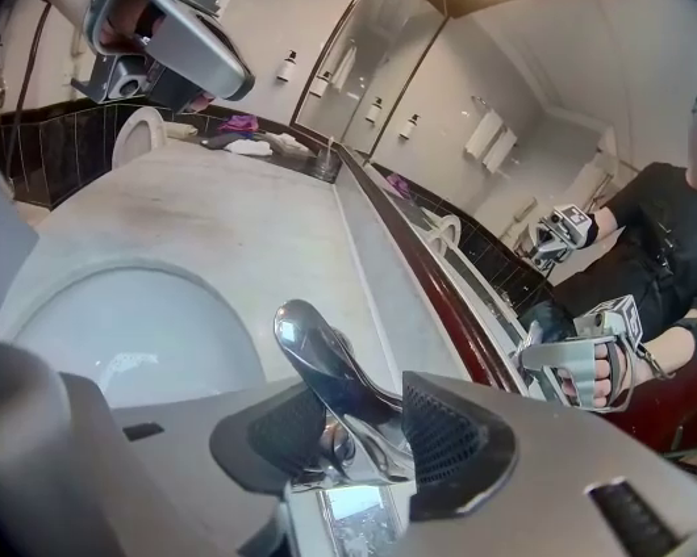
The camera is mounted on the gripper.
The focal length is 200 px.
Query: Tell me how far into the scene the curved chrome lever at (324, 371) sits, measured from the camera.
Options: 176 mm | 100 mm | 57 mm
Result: 100 mm
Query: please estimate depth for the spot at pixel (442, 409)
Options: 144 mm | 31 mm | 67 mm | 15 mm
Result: 67 mm
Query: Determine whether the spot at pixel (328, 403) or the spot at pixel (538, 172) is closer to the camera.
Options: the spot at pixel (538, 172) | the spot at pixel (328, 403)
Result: the spot at pixel (328, 403)
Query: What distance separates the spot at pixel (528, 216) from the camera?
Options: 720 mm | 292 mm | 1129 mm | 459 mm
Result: 1129 mm
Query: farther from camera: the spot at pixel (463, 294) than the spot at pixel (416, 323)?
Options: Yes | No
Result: No
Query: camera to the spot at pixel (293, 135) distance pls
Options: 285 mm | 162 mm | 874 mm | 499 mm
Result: 874 mm
